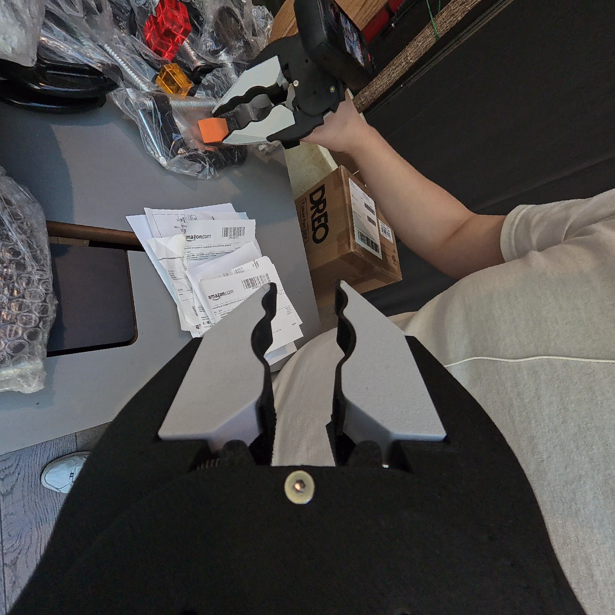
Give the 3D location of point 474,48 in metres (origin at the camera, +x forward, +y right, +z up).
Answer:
(1.517, 0.984, 1.524)

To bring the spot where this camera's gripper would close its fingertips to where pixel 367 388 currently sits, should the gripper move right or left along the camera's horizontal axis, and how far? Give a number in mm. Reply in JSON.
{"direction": "right", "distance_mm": 18}

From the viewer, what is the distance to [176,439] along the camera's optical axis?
0.06 meters

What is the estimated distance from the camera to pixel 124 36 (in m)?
0.29

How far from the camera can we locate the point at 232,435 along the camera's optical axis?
6.7 centimetres

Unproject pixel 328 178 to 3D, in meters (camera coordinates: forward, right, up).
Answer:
(0.550, 0.045, 0.275)

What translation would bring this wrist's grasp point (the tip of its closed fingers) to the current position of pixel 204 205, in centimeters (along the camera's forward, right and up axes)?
(18.2, -13.3, 11.7)

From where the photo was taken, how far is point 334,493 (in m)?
0.05

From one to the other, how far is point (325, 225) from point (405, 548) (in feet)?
1.75

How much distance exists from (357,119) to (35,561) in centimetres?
134.5

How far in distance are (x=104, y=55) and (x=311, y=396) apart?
0.40m

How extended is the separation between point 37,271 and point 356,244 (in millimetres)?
426

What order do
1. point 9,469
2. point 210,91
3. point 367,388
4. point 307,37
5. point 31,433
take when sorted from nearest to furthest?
point 367,388 → point 31,433 → point 307,37 → point 210,91 → point 9,469

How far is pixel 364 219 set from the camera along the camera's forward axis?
53.8 centimetres

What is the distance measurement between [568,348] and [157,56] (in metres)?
0.50

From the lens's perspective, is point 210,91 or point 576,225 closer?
point 576,225

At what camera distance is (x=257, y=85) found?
11.91 inches

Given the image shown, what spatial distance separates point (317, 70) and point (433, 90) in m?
1.98

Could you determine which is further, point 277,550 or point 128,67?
point 128,67

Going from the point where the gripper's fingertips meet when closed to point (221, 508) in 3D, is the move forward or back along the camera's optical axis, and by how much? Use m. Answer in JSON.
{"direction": "back", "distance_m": 0.105}

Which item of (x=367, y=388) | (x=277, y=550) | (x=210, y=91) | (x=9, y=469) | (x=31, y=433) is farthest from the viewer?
(x=9, y=469)

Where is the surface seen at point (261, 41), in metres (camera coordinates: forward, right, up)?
(0.465, -0.083, 0.480)

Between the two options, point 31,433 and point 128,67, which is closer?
point 31,433

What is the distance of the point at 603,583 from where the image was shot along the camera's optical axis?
13.7 cm

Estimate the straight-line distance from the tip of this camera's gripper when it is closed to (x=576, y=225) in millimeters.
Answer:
336

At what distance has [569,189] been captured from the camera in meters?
1.32

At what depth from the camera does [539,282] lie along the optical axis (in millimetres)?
236
